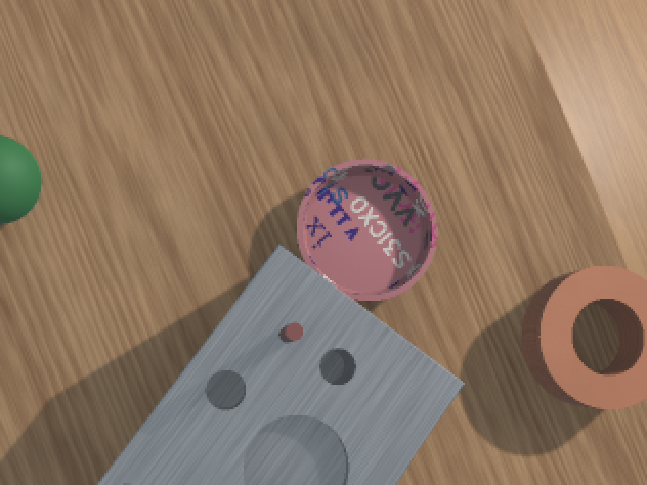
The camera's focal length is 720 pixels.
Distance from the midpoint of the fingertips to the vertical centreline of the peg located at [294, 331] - 1.7in
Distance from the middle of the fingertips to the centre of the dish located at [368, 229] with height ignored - 3.7in
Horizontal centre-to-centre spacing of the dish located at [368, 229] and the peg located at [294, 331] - 2.3in
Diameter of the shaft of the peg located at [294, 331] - 0.2in
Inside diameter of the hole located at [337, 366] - 0.5in
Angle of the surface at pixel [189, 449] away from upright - 90 deg
